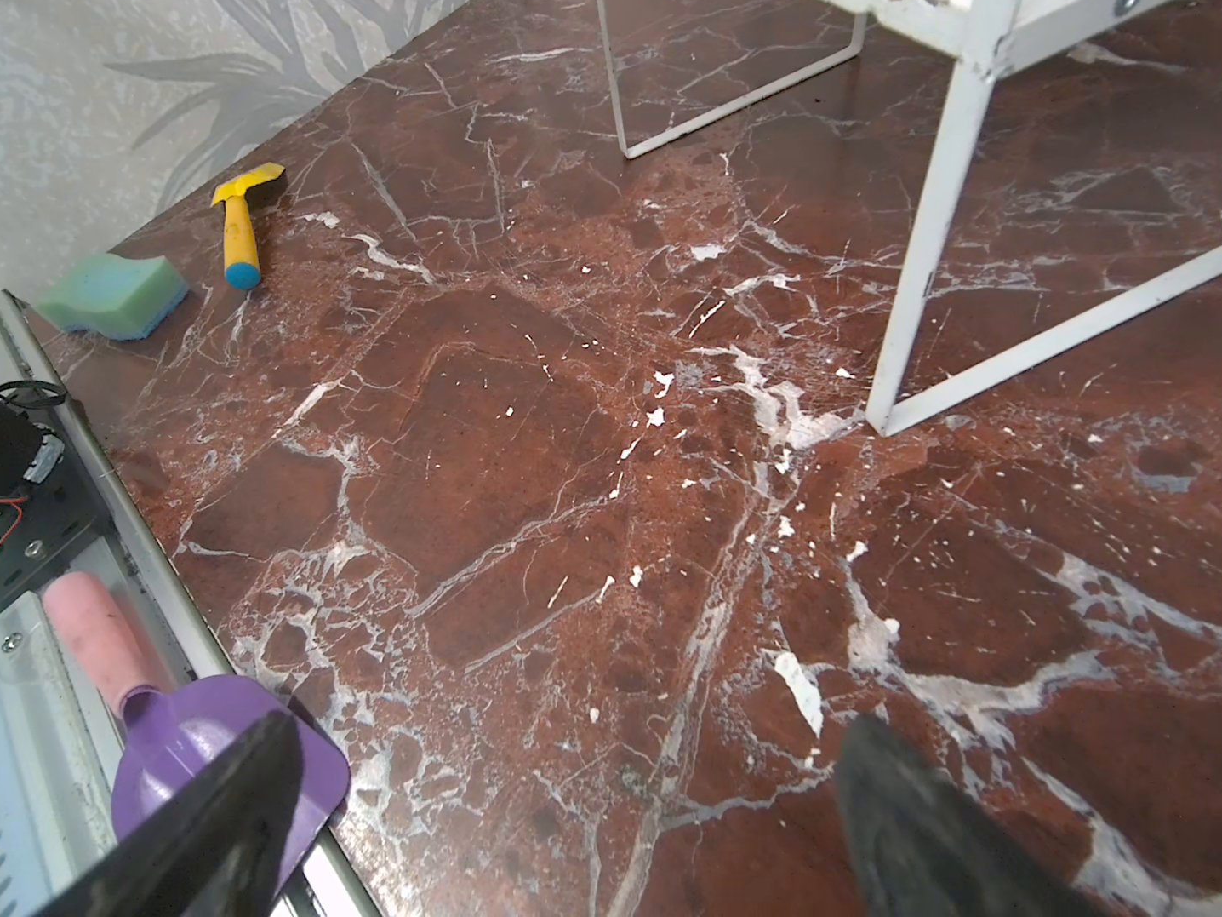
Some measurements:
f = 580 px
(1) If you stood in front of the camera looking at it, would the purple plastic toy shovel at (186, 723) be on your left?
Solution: no
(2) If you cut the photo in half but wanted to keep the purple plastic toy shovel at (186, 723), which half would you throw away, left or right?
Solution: right
